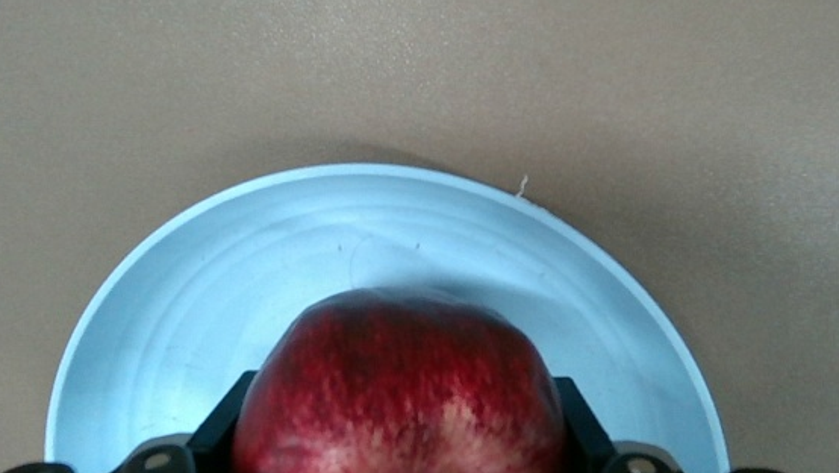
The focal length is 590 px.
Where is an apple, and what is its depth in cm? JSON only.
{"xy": [402, 423], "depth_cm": 10.0}
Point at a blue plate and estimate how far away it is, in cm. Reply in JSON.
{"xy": [193, 310], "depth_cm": 17.9}
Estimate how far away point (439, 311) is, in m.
0.121
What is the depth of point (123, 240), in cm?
19.2
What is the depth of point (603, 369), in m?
0.175
